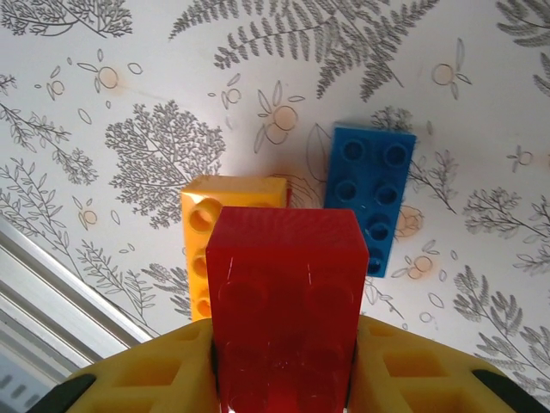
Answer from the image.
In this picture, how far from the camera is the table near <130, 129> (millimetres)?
Approx. 157 mm.
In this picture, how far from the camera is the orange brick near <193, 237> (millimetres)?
Approx. 107 mm.
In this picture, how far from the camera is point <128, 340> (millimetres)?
Approx. 203 mm.
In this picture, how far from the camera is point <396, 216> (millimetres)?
Approx. 137 mm.
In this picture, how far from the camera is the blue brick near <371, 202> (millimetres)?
Approx. 136 mm.
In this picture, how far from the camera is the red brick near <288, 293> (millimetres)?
Approx. 69 mm.
